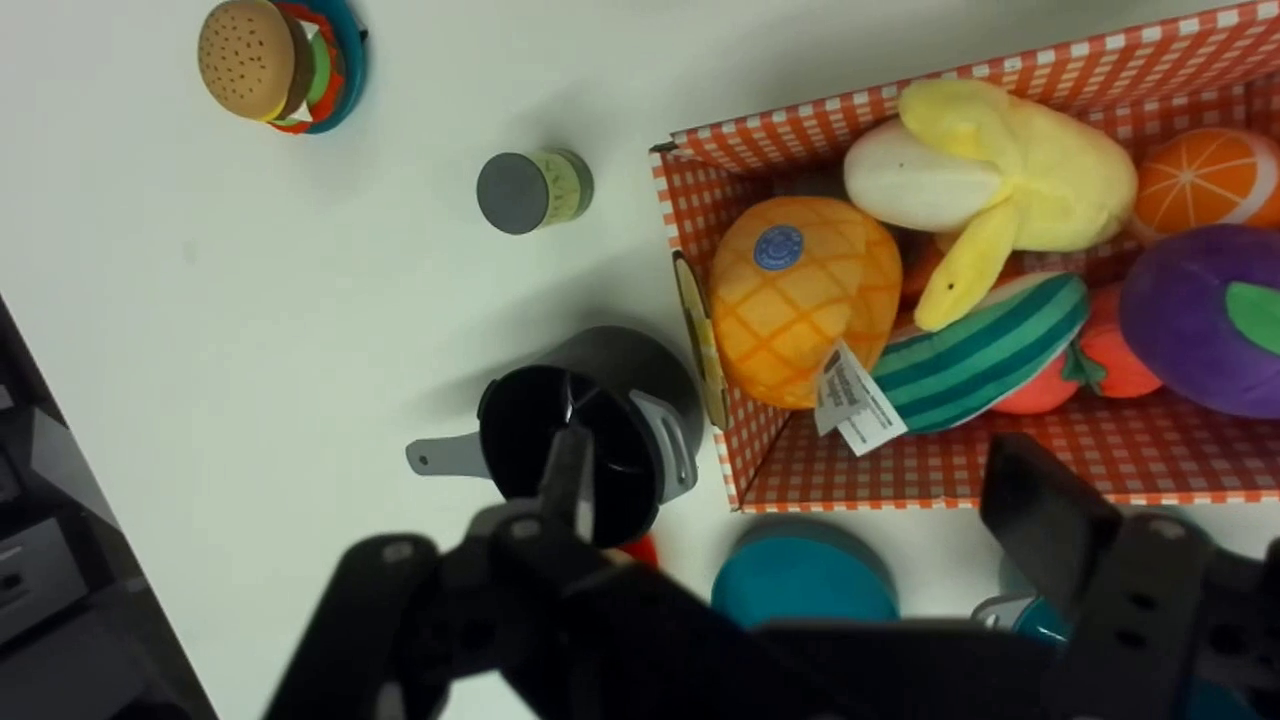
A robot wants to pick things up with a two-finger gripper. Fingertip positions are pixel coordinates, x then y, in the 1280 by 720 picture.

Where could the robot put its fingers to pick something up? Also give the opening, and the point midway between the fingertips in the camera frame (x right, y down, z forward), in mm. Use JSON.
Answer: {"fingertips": [[526, 133], [550, 246]], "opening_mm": 64, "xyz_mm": [-60, -98, 420]}

